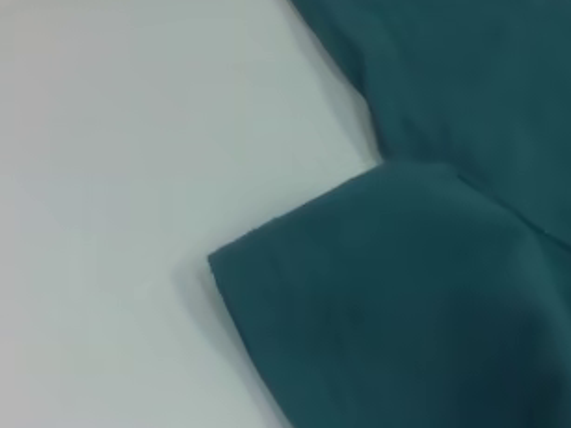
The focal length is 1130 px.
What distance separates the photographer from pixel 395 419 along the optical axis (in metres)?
0.259

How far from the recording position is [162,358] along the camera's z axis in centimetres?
26.6

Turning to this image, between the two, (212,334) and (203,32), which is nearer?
(212,334)

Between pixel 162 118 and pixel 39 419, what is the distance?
0.373 feet

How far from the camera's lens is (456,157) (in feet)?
1.085

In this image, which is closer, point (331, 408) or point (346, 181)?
point (331, 408)

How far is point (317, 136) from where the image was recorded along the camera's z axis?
338 mm

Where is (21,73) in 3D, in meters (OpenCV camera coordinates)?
(-0.077, -0.041, 0.342)

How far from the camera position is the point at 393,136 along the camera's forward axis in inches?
13.20

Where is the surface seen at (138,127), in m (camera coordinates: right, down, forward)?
(-0.042, -0.025, 0.330)

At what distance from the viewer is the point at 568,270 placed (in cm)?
29.6

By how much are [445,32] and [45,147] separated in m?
0.145

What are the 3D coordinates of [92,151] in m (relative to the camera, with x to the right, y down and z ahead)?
(-0.053, -0.017, 0.319)

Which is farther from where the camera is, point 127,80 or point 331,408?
point 127,80

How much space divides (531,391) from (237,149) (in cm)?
11.4

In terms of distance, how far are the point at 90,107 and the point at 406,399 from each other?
0.133 m

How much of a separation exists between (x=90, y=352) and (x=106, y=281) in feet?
0.077

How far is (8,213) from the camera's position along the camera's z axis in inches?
11.67

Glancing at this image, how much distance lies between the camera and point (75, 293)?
0.912 feet

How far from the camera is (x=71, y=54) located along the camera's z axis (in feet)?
1.159

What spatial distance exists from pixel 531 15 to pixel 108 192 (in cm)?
17.8
